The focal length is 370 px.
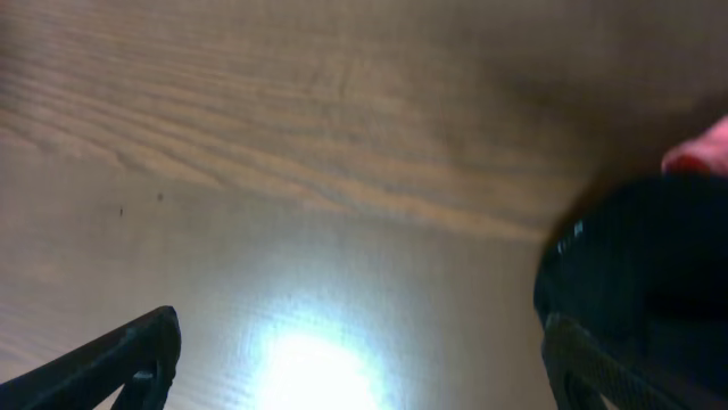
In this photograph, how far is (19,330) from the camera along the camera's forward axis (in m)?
0.314

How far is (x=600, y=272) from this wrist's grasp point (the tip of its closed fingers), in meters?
0.167

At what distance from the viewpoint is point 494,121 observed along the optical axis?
252mm

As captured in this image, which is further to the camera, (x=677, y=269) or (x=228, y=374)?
(x=228, y=374)

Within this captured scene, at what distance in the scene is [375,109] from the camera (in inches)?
10.52

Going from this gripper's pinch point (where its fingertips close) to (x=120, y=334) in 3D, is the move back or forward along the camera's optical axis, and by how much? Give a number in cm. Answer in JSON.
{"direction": "back", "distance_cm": 1.9}

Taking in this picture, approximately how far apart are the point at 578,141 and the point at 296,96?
0.655 feet

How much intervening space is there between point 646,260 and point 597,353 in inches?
6.12

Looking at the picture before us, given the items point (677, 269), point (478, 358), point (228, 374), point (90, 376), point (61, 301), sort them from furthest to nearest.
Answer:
point (61, 301)
point (228, 374)
point (478, 358)
point (677, 269)
point (90, 376)

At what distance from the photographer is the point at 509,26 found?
0.253 m

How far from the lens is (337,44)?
274 millimetres

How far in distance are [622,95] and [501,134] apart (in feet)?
0.263

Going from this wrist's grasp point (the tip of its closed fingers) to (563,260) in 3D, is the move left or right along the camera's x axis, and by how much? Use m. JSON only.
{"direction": "right", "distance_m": 0.118}

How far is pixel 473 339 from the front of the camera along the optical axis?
24.9cm

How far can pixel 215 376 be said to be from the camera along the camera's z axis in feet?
0.922

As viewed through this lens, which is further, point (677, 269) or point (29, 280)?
point (29, 280)

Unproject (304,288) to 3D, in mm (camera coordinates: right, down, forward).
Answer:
(-41, 63, 271)

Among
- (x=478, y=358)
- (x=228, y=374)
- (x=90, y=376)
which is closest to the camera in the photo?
(x=90, y=376)

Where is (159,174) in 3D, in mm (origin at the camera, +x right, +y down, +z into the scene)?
(-162, -23, 296)

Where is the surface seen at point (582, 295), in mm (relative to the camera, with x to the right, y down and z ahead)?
(121, 50, 199)

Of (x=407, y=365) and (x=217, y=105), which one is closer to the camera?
(x=407, y=365)

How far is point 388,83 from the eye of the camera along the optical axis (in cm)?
26.6

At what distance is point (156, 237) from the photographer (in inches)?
11.59

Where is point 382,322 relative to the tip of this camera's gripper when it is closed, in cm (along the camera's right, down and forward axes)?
(1.6, 4.9, 16.5)

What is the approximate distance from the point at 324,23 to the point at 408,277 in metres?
0.197

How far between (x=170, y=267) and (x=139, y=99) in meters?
0.140

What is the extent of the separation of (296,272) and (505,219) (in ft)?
0.501
